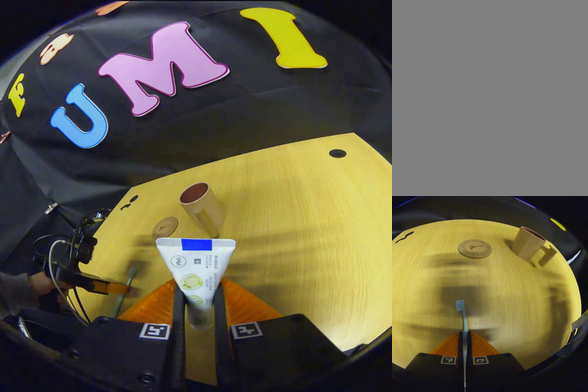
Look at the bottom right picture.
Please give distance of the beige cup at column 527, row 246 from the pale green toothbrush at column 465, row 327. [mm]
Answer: 247
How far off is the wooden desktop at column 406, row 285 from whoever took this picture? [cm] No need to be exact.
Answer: 12
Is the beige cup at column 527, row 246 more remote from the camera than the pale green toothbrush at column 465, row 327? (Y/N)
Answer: Y.
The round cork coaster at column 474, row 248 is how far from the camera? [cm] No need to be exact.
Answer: 19
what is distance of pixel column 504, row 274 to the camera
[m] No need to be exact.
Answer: 0.19
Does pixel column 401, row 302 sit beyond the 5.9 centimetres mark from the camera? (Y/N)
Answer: Y.
